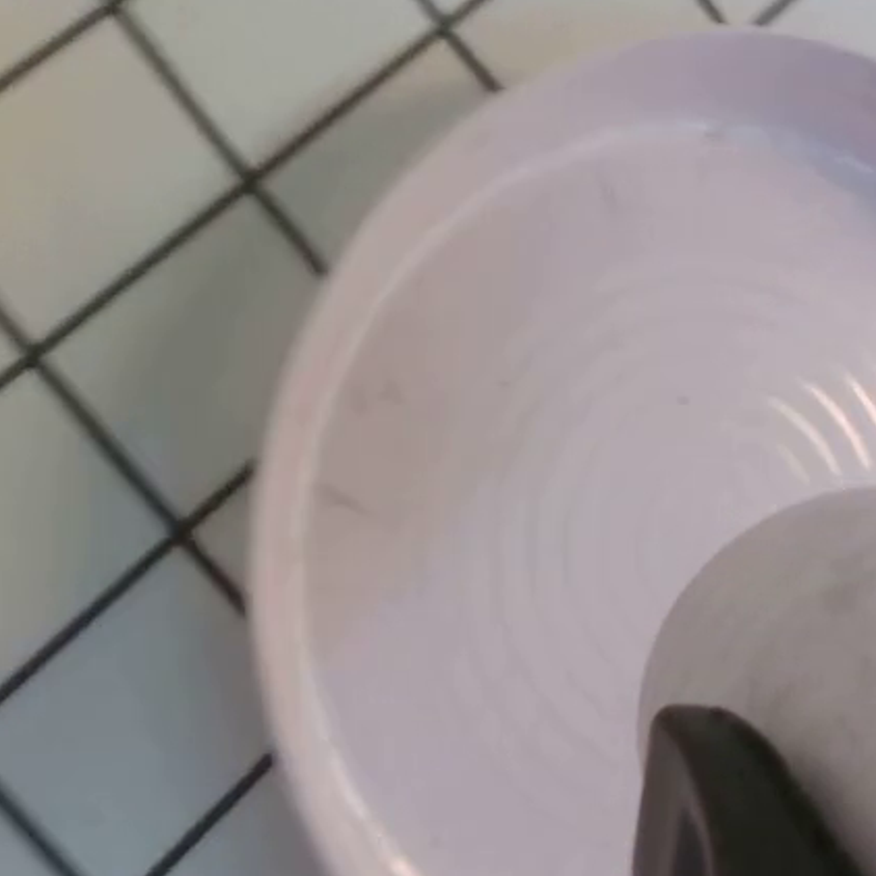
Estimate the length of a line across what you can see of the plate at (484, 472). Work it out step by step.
Real span ≈ 19.8 cm
Opposite edges: (330, 868), (840, 53)
Span in pixels = √((840 − 330)² + (868 − 53)²) = 961 px
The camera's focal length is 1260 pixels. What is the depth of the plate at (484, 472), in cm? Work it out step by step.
Distance from the camera = focal length × real span / span in pixels = 1260 × 19.8 / 961 = 26.0 cm
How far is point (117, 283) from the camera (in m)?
0.26
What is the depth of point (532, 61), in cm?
28.6
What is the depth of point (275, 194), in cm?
26.6
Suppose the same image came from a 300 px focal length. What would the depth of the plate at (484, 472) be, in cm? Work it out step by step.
Distance from the camera = focal length × real span / span in pixels = 300 × 19.8 / 961 = 6.2 cm
